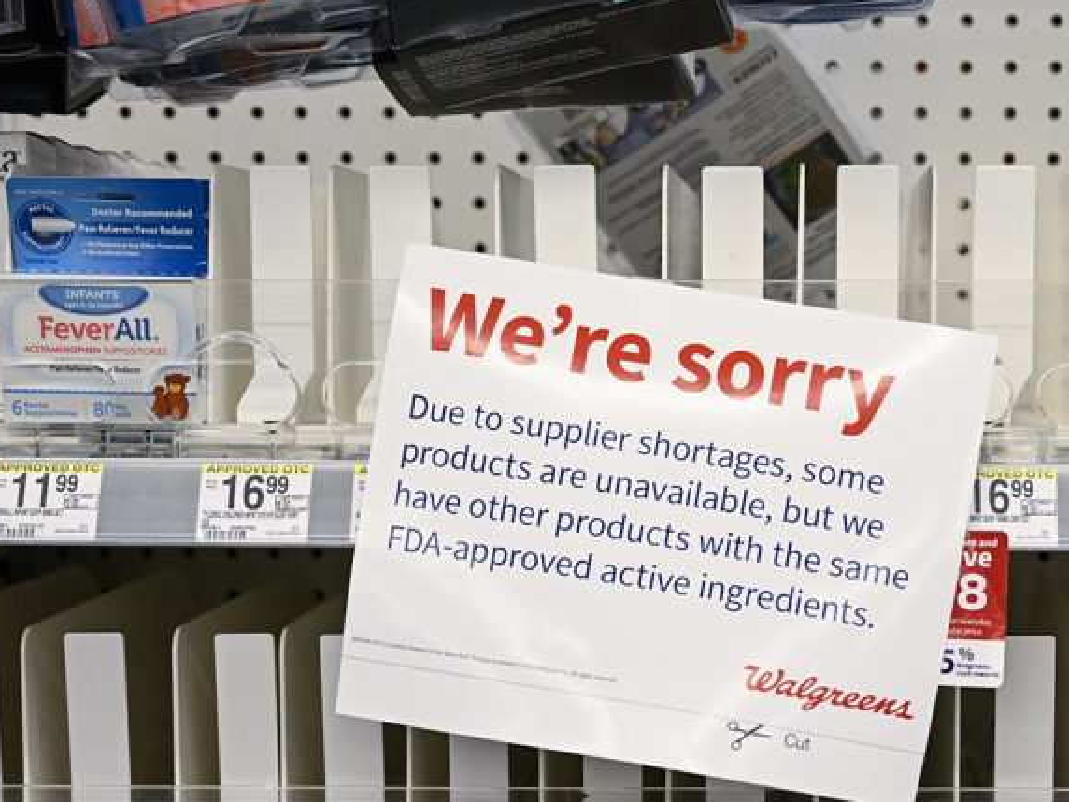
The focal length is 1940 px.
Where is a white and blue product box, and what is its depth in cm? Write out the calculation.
Pixel: (101, 300)
Opposite edges: (86, 423), (116, 178)
Size in pixels = sqrt((116 - 86)**2 + (423 - 178)**2) = 247 px
Real size ~ 11.2 cm
Depth = focal length * real size / size in pixels = 1940 * 11.2 / 247 = 88.0 cm
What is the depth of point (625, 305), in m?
0.870
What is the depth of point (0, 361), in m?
0.891
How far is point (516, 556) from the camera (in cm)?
87.7
